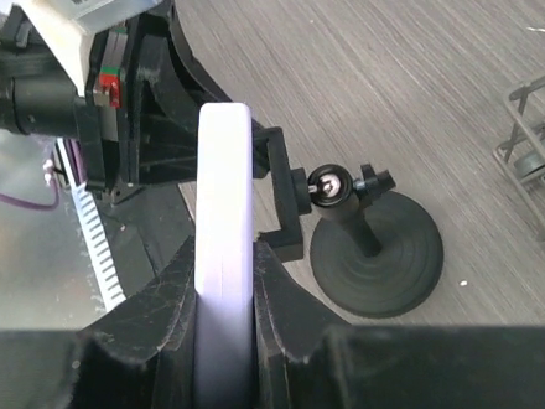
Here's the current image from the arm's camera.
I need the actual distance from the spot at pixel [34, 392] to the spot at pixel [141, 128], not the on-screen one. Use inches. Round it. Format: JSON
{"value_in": 8}
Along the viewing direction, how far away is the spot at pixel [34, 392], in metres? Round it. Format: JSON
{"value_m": 0.03}
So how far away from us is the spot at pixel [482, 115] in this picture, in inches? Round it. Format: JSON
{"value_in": 17}
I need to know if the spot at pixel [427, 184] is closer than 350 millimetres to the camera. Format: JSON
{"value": false}
